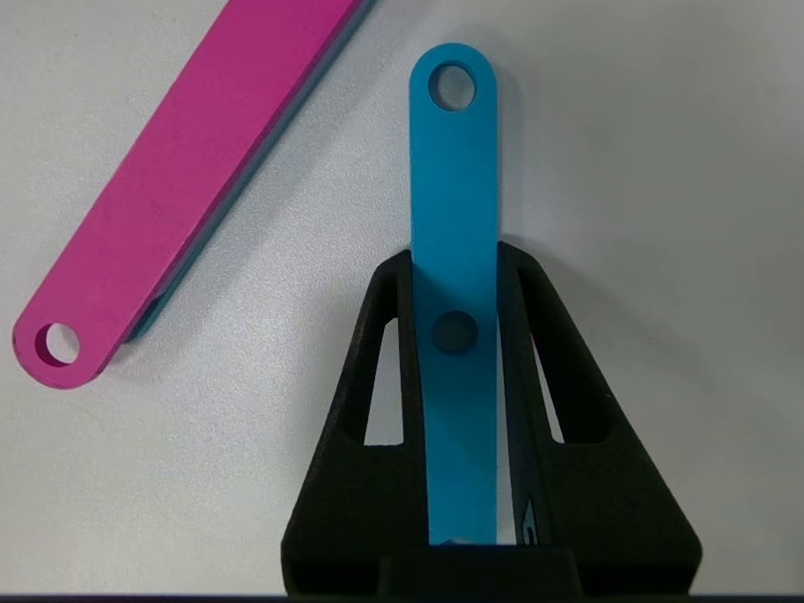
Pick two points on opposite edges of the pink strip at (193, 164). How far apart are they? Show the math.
Real span ~ 2.0 cm
Endpoints: (143, 129), (229, 189)
Span in the image = sqrt((229 - 143)**2 + (189 - 129)**2) = 105 px
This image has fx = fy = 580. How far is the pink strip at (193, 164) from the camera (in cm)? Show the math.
Depth = focal length * real span / span in the image = 580 * 2.0 / 105 = 11.0 cm
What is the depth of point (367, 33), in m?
0.122
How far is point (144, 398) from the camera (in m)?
0.131
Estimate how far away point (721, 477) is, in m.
0.133
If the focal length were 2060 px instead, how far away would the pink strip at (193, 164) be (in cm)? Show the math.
Depth = focal length * real span / span in the image = 2060 * 2.0 / 105 = 39.2 cm
